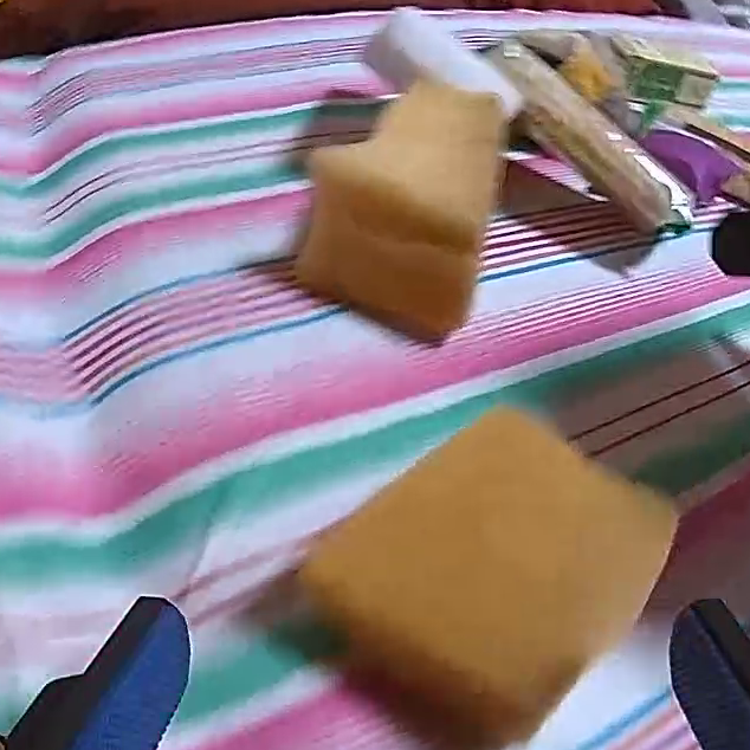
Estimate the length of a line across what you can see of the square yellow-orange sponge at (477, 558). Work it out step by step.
Physical span ≈ 5.9 cm
Edge pixels: (378, 493), (611, 646)
Span in pixels = sqrt((611 - 378)^2 + (646 - 493)^2) = 279 px
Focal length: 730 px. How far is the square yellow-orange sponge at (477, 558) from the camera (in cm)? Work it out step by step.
Depth = focal length * physical span / span in pixels = 730 * 5.9 / 279 = 15.4 cm
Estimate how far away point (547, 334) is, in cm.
24.9
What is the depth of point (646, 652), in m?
0.17
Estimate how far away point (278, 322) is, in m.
0.23
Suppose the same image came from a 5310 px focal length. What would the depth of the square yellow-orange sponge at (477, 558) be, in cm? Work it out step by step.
Depth = focal length * physical span / span in pixels = 5310 * 5.9 / 279 = 112.3 cm
